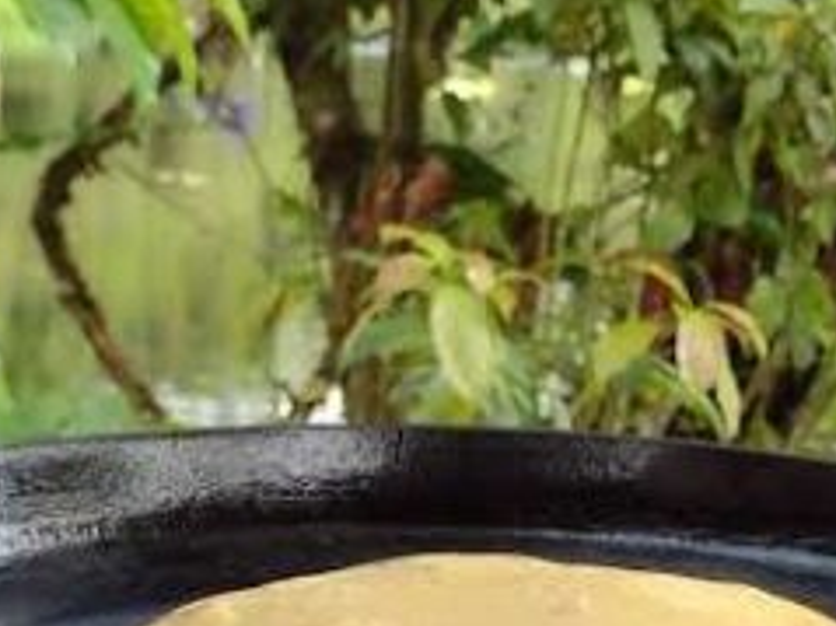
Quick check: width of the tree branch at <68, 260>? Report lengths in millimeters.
Best guess: 25mm.

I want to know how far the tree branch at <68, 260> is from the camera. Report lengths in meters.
The tree branch at <68, 260> sits about 2.576m away.

